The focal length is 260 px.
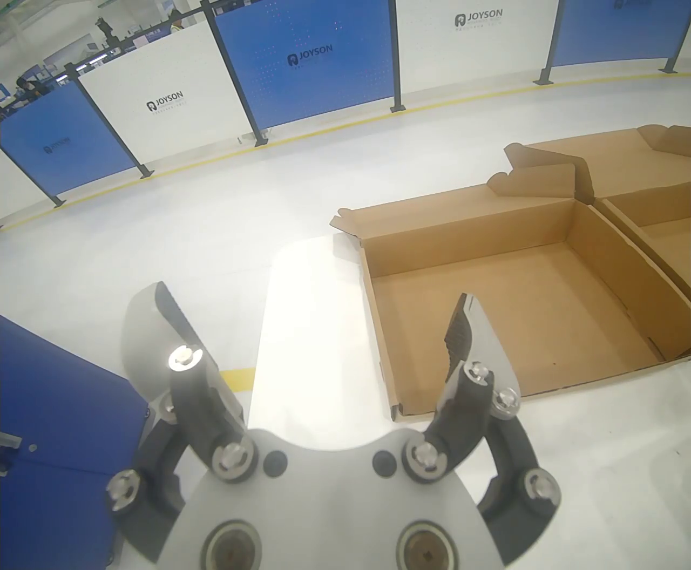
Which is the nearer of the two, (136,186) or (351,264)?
(351,264)

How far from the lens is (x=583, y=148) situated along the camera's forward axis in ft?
1.463

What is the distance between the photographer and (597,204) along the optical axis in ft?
1.078

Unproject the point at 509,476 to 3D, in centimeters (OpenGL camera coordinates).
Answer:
(4.9, -5.4, -6.9)

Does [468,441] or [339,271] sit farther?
[339,271]

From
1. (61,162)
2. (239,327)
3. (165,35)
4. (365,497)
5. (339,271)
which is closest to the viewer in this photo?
(365,497)

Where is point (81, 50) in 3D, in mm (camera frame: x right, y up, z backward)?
(-2326, 2142, -2032)

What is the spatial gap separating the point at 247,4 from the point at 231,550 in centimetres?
302.1

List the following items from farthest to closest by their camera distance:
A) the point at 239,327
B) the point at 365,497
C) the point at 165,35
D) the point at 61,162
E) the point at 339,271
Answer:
the point at 61,162 > the point at 165,35 > the point at 239,327 > the point at 339,271 > the point at 365,497

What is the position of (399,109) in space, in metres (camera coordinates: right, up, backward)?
(0.649, 1.794, -2.592)

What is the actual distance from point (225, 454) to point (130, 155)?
390.7cm

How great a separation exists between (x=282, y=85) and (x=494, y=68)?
203.2 centimetres

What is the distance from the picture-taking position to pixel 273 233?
1744 millimetres

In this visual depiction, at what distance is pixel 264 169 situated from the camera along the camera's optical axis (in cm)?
238.7

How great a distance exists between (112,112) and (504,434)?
3.766 meters

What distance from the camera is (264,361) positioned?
0.352 m

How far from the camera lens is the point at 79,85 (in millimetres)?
2192

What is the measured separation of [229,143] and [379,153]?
5.852ft

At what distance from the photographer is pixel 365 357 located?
1.092 ft

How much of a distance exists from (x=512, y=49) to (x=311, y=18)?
1.833m

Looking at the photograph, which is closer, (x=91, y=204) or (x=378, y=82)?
(x=378, y=82)

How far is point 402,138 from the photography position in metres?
2.204

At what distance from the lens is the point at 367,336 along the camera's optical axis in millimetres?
351
